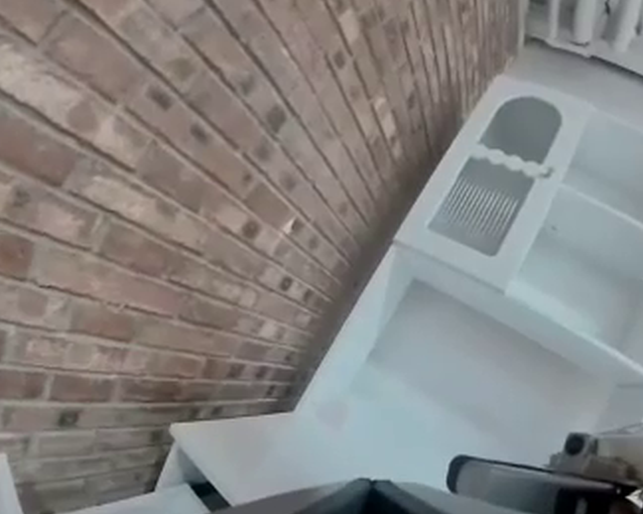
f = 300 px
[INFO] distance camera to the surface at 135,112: 0.36 metres.
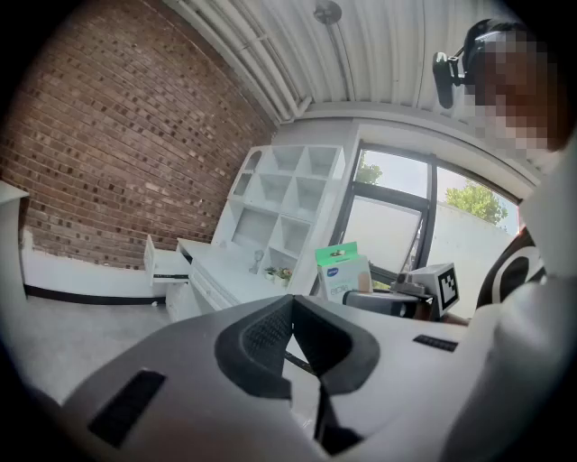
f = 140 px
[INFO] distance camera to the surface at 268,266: 1.03 metres.
